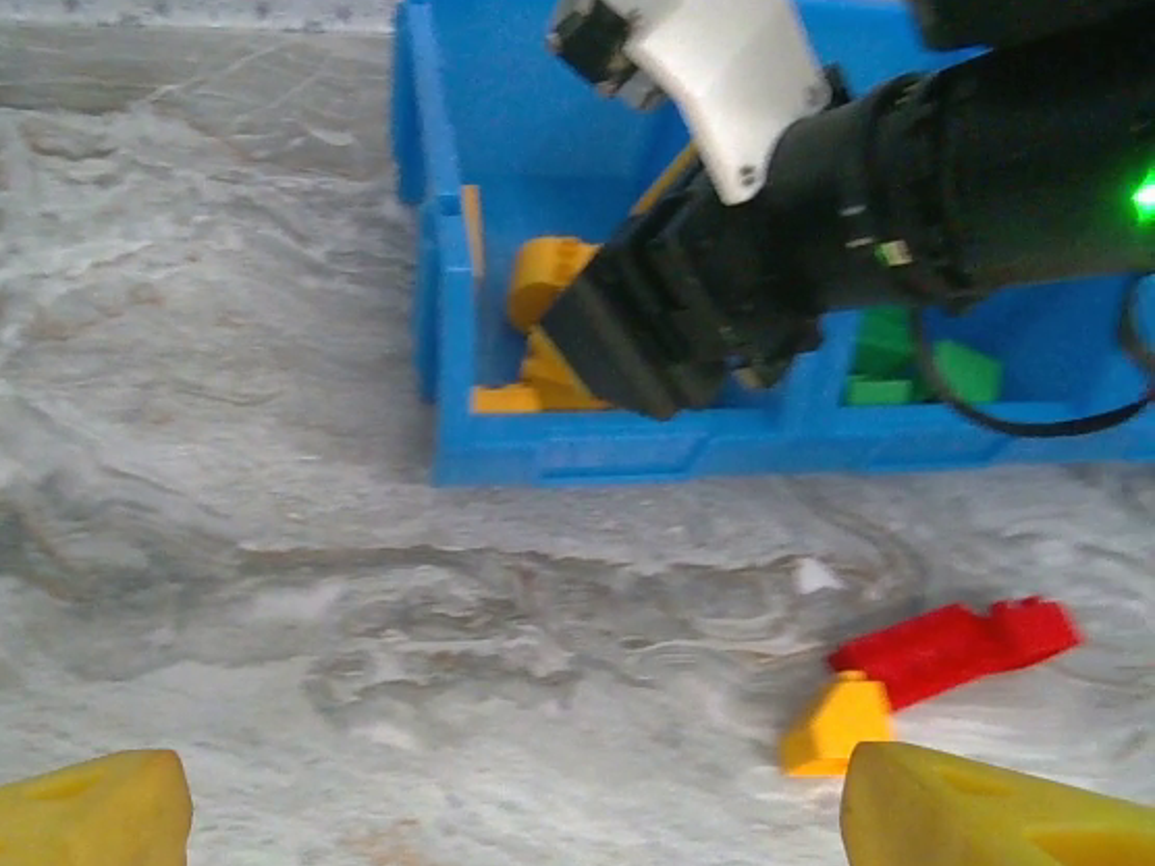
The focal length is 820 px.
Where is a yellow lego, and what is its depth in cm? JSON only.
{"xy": [852, 713], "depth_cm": 30.3}
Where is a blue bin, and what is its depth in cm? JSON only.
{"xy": [493, 115], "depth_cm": 43.1}
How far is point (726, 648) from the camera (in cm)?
34.3
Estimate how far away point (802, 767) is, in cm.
30.8
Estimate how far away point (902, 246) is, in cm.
20.1
